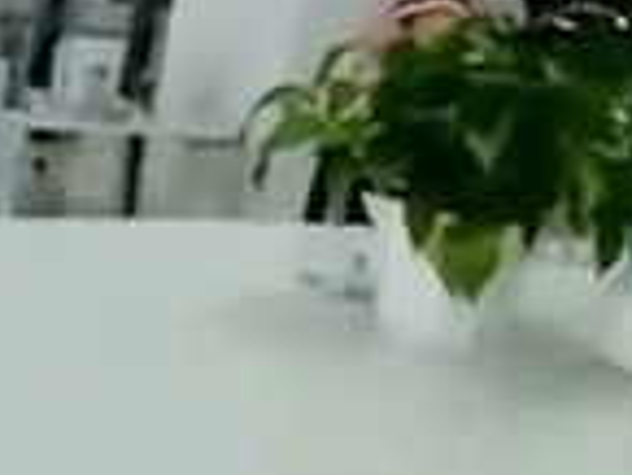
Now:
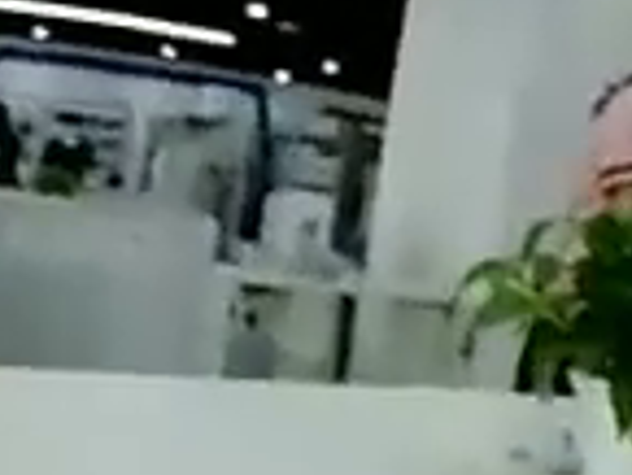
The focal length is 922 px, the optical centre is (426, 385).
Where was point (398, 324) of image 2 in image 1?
[186, 164]
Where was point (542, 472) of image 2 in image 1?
[336, 295]
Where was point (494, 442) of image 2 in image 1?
[287, 267]
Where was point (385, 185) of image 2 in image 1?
[176, 28]
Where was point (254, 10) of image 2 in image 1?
out of view
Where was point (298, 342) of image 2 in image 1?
[85, 187]
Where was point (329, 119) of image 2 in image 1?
out of view
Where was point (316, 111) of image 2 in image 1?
out of view
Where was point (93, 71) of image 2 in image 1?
out of view
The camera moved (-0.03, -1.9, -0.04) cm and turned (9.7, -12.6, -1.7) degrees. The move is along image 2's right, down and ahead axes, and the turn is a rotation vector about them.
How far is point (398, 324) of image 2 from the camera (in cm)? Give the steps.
Same point in image 1: (186, 164)
Lens distortion: too large to triangulate
Depth by eye ~ 331.7 cm
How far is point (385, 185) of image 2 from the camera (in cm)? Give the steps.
Same point in image 1: (176, 28)
Lens distortion: too large to triangulate
Depth by eye ~ 366.7 cm
